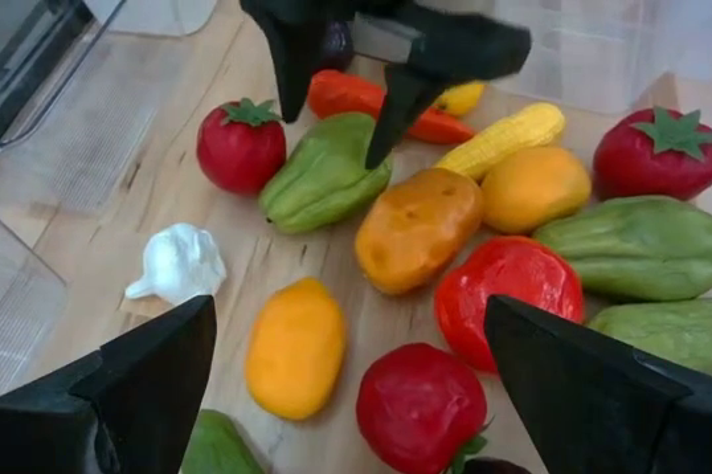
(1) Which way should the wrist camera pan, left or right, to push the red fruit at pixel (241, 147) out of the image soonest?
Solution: right
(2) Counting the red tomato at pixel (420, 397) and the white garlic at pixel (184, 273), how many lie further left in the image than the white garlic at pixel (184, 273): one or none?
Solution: none
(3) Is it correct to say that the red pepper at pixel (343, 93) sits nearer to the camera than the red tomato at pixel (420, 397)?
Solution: no
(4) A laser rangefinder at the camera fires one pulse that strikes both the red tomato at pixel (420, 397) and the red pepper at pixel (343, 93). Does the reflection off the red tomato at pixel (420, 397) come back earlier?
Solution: yes
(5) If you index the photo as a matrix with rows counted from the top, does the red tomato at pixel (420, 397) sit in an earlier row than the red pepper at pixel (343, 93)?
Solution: no
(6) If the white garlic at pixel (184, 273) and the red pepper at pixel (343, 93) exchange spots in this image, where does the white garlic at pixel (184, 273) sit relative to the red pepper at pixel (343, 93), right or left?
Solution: right
